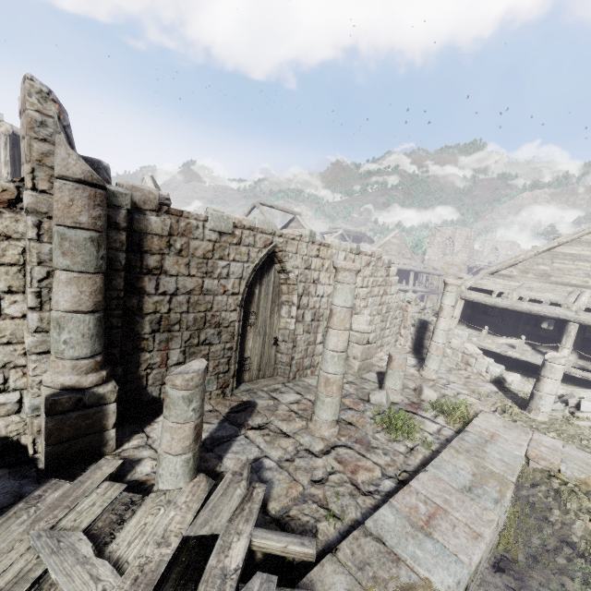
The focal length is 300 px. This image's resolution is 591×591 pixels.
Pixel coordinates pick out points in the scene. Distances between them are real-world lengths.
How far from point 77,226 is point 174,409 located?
10.2 ft

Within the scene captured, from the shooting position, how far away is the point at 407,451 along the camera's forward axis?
6.68 meters

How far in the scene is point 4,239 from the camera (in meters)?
4.37

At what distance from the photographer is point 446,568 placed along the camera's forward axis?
151 inches

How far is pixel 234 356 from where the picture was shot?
7.76m

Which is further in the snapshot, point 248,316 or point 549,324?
point 549,324

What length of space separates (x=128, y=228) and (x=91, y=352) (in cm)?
228

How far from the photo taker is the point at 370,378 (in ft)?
36.1

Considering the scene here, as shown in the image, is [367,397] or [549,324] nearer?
[367,397]

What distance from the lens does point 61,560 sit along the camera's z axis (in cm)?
318

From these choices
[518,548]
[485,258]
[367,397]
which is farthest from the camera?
[485,258]

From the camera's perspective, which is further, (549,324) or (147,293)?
(549,324)

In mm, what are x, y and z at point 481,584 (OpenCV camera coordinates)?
(2703, 4206, 4293)

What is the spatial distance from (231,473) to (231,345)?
3658 millimetres

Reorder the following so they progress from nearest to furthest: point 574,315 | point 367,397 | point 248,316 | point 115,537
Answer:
1. point 115,537
2. point 248,316
3. point 367,397
4. point 574,315

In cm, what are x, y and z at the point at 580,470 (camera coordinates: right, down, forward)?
(644, 396, 668)

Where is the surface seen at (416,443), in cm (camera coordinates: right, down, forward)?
(290, 354, 706)

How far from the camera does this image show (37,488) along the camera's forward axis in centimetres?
415

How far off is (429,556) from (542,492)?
425cm

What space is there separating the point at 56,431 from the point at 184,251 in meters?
3.77

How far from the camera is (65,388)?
474 cm

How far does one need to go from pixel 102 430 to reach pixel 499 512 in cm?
688

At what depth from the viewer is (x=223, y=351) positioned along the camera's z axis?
298 inches
